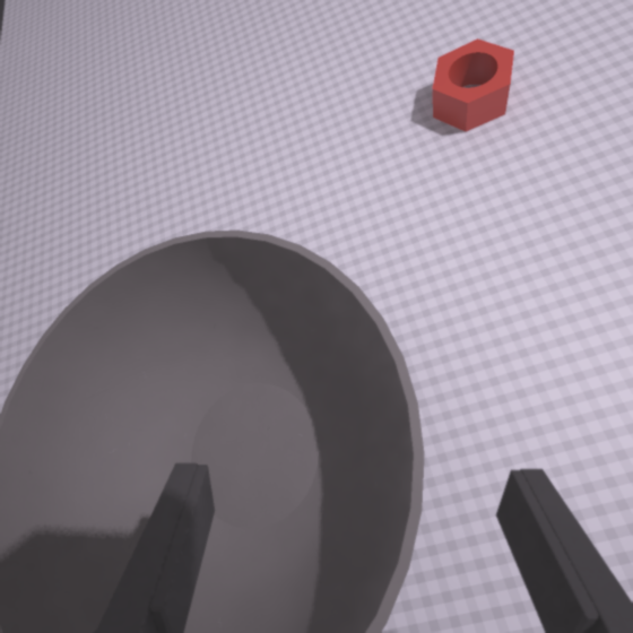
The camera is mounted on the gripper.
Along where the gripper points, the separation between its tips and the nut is 20.3 cm.
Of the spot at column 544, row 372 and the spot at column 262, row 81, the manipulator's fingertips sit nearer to the spot at column 544, row 372.
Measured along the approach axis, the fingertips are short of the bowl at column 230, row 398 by 9.9 cm.
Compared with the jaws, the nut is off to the right.
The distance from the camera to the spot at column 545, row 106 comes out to 21.9 cm.
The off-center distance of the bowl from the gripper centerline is 5.5 cm to the left.
